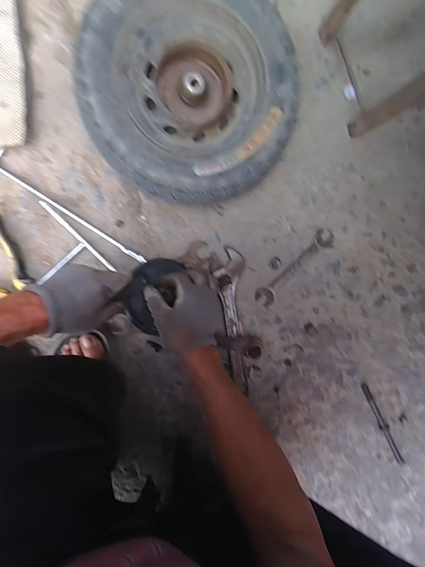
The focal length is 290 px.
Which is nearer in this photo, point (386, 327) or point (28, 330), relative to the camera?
point (28, 330)

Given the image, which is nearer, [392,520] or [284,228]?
[284,228]

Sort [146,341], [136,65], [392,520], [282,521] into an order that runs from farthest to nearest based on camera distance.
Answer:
1. [392,520]
2. [146,341]
3. [136,65]
4. [282,521]

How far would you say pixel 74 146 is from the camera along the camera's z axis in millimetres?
492

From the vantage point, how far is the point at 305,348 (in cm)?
58.5

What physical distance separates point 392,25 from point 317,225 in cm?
40.0

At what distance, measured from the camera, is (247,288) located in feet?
1.809

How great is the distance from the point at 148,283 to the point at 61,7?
1.502 feet

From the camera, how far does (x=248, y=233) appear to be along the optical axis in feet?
1.791

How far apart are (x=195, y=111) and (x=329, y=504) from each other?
2.742 ft

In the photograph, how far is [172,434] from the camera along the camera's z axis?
1.657 feet

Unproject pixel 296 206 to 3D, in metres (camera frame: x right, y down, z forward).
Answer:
(0.159, -0.144, 0.549)

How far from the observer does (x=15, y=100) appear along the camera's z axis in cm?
45.1

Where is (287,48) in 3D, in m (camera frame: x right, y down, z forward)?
(0.113, -0.357, 0.443)

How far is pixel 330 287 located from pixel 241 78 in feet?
1.331

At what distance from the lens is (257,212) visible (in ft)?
1.773

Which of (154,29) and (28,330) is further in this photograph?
(154,29)

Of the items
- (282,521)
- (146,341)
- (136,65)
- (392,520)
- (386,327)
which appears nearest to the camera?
(282,521)

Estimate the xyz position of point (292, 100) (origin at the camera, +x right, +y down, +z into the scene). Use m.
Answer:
(0.124, -0.282, 0.449)

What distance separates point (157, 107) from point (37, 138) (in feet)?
0.663

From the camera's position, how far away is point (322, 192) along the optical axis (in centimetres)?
54.8

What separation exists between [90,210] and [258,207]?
29.5 cm

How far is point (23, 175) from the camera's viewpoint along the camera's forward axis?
47.0 centimetres
